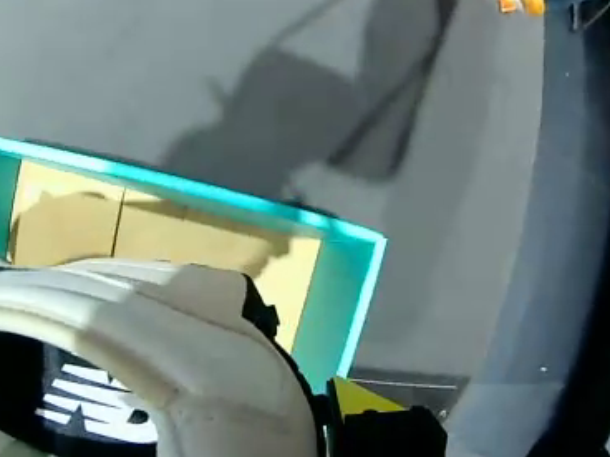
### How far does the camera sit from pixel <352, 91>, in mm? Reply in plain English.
As far as I can tell, pixel <352, 91> is 370mm from the camera.

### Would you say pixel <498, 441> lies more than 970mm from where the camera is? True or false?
true

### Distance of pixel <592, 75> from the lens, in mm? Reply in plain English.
From where the picture was taken, pixel <592, 75> is about 1401mm away.

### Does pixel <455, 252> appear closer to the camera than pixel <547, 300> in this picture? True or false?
true

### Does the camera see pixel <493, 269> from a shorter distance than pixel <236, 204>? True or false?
false

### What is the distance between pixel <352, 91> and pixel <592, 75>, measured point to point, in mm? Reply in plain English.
Going straight from pixel <352, 91> to pixel <592, 75> covers 2084mm.

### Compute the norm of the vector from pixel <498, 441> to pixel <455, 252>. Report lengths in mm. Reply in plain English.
Straight-line distance, pixel <498, 441> to pixel <455, 252>: 1798mm.

